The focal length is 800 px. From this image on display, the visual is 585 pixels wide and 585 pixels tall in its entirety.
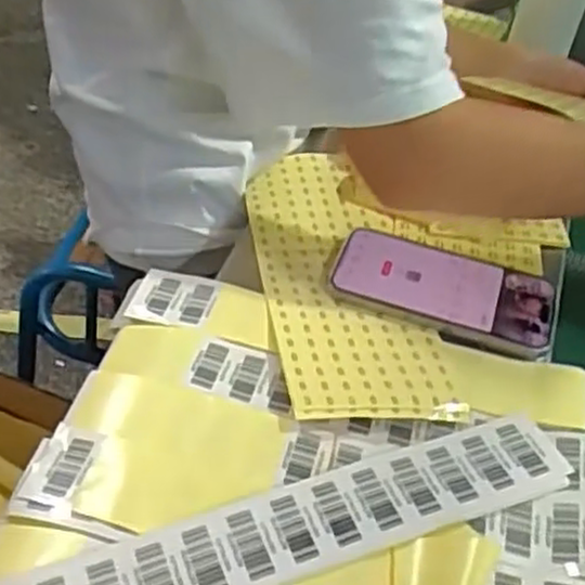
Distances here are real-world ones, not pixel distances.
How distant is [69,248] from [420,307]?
17.33 inches

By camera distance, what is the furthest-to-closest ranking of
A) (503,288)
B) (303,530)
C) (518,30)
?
(518,30) > (503,288) > (303,530)

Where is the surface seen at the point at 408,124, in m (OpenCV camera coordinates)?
(0.073, -0.105, 0.500)

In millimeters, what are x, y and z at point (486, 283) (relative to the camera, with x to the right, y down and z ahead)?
(140, -7, 579)

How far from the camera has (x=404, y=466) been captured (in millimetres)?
470

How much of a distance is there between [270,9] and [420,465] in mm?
322

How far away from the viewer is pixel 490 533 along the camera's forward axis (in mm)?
444

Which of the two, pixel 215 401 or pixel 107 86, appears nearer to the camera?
pixel 215 401

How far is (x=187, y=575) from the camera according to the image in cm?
41.2

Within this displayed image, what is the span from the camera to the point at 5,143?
1805 mm

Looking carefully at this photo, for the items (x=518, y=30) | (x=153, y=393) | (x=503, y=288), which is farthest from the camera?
(x=518, y=30)

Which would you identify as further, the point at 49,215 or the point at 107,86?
the point at 49,215

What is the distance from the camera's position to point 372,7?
0.491 meters

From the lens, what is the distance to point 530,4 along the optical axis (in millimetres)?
786

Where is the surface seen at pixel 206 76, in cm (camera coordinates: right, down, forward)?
(-6.7, -16.8, 62.0)

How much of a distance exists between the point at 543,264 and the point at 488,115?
0.171m

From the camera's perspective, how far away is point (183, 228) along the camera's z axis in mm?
677

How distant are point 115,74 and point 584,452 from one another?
44.8 centimetres

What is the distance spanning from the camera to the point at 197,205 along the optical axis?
0.673m

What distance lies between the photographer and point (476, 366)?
0.534 meters

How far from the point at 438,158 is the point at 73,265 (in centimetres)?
48.7

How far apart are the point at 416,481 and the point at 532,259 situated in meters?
0.244

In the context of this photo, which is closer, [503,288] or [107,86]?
[503,288]
